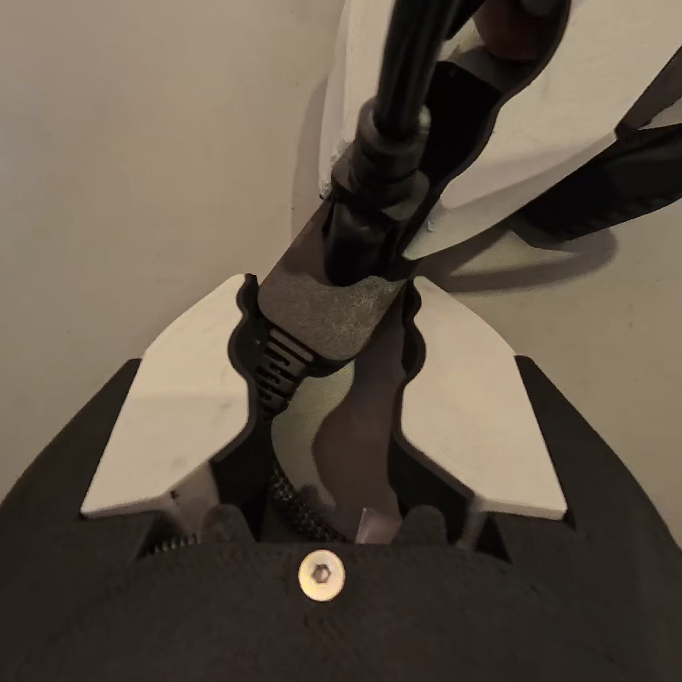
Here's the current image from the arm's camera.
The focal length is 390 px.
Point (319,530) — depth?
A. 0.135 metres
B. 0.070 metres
A
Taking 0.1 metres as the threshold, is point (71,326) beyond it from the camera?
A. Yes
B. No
A
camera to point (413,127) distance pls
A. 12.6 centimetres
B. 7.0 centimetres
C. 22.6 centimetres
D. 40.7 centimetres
B
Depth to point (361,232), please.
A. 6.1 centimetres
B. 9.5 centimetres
B
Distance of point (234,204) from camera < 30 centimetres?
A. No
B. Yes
B
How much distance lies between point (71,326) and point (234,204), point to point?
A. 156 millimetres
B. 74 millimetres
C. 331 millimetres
B
